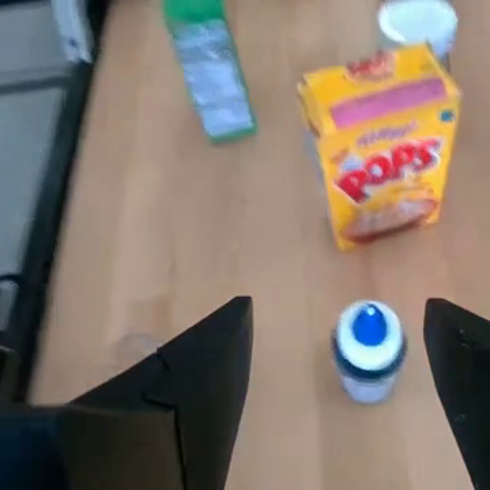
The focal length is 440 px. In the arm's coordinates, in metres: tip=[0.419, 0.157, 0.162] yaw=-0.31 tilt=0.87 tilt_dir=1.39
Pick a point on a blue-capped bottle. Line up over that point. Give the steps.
Blue-capped bottle: at (368, 342)
Where the gripper would land: (363, 414)
Error right in the picture ≈ 0.006 m
Error up in the picture ≈ 0.015 m
Picture right, in the arm's axes = (cos(yaw), sin(yaw)) = (cos(-0.31), sin(-0.31)) = (0.952, -0.305)
Picture up, in the arm's axes = (-sin(yaw), cos(yaw)) = (0.305, 0.952)
Move = error right × picture right + error up × picture up = 0.006 × (0.952, -0.305) + 0.015 × (0.305, 0.952) = (0.010, 0.012) m
Goal = tip + move = (0.419, 0.157) + (0.010, 0.012) = (0.429, 0.169) m
Distance to move = √(0.010² + 0.012²) = 0.016 m
Lined up before the move (within 0.02 m)? 0.016 < 0.02, so yes
